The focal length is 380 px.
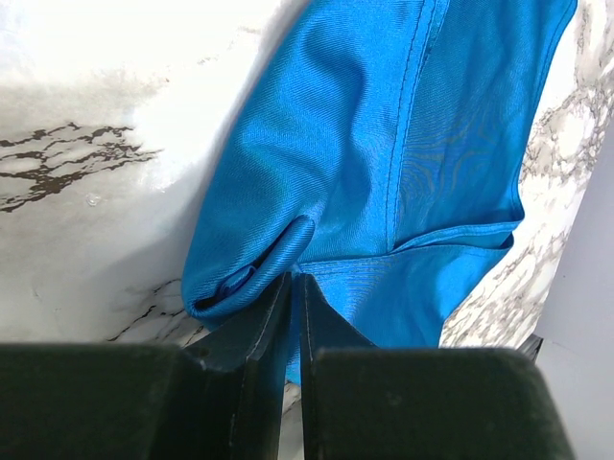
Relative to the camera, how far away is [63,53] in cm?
8.4

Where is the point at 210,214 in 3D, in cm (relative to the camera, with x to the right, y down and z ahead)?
(-3.2, -0.7, 12.2)

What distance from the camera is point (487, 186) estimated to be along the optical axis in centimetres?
25.9

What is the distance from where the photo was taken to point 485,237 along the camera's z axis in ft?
0.872

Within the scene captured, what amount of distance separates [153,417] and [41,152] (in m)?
0.080

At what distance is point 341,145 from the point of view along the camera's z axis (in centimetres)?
15.2

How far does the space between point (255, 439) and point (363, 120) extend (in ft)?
0.403

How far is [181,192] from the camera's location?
0.115 m

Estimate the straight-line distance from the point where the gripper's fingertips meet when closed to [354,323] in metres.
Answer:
0.064

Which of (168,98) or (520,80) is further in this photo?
(520,80)

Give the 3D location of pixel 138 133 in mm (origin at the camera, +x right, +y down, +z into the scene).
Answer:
(-46, -27, 101)

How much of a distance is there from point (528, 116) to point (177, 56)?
24.4cm

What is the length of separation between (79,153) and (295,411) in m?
0.169

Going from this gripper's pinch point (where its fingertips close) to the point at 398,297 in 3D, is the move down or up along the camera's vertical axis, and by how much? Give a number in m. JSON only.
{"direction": "down", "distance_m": 0.020}

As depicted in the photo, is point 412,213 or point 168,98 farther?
point 412,213

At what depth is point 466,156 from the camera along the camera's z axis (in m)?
0.228

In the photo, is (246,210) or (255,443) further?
(246,210)

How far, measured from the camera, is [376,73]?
0.151 meters

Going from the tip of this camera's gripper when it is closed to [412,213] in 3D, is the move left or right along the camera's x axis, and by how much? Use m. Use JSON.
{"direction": "right", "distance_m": 0.063}

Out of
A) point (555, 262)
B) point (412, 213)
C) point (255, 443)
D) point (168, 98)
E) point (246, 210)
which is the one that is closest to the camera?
point (255, 443)

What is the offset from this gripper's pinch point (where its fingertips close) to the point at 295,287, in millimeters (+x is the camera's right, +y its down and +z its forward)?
(1, 2, 2)

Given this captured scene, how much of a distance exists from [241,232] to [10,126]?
6.5 centimetres

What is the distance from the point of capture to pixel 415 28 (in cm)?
15.9

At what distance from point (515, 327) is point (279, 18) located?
20.52 inches

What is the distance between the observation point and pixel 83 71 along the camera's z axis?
0.088 meters

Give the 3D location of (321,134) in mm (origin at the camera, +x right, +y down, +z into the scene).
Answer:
(5, -38, 142)

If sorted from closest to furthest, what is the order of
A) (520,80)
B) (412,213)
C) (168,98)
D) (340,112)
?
1. (168,98)
2. (340,112)
3. (412,213)
4. (520,80)
